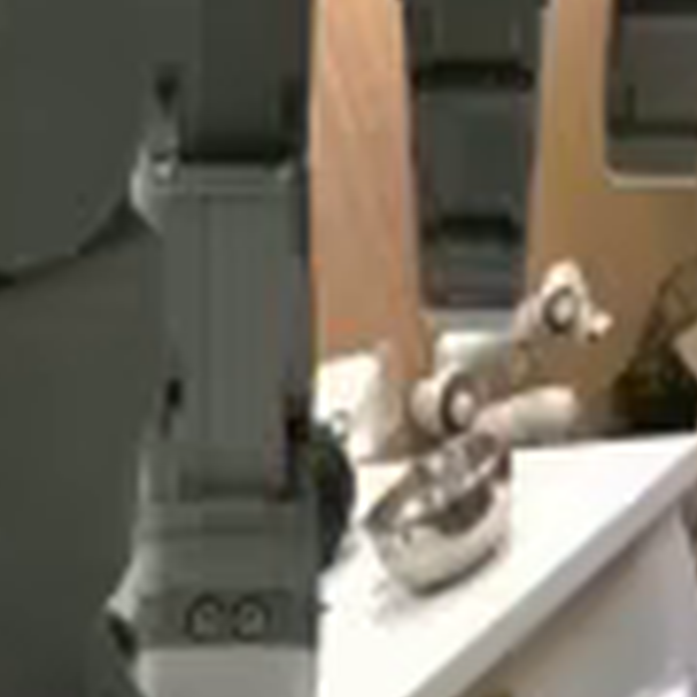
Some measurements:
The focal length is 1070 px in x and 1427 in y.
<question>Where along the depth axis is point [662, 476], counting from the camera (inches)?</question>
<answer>The camera is 27.6 inches from point [662, 476].</answer>
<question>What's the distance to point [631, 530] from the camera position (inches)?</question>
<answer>Somewhere near 27.0 inches.</answer>
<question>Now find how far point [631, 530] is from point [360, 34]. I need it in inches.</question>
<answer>That's roughly 91.8 inches.</answer>
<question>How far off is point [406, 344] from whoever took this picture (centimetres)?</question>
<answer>Roughly 284.6 centimetres from the viewpoint.</answer>
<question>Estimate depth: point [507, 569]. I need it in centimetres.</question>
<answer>Roughly 69.9 centimetres from the viewpoint.</answer>
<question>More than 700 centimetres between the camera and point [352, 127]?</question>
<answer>No.</answer>
